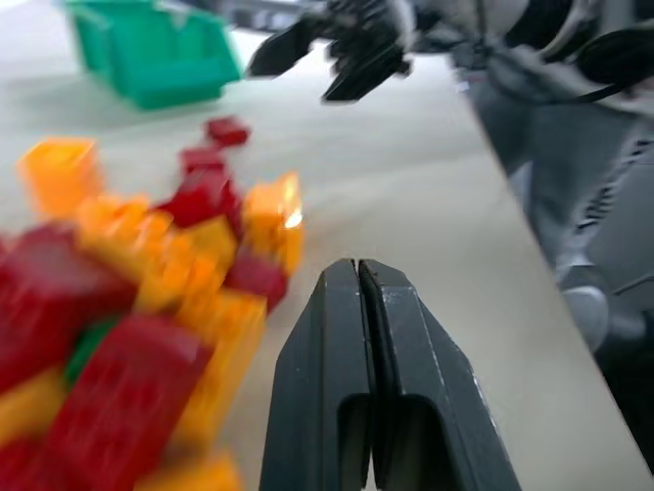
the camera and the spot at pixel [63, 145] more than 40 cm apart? No
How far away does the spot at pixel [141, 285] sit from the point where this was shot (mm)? Approx. 157 mm
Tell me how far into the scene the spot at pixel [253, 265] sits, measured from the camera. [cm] Approx. 20.1 cm
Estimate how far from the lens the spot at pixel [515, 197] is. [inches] Approx. 12.9 in
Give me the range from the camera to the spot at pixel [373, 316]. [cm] Approx. 7.2 cm
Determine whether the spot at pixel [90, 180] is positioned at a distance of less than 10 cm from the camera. No
